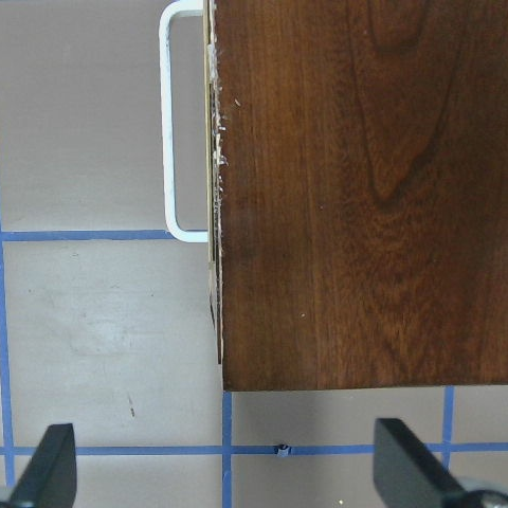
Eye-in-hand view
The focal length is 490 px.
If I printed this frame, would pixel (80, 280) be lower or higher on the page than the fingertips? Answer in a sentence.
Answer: Pixel (80, 280) is higher in the frame.
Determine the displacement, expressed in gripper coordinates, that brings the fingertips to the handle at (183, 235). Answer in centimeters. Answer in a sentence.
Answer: The gripper should go 1.3 centimeters left, 5.0 centimeters up and 20.0 centimeters forward.
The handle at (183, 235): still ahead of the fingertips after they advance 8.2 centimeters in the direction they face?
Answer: Yep
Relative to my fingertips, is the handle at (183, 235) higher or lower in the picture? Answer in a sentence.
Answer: The handle at (183, 235) is higher in the picture.
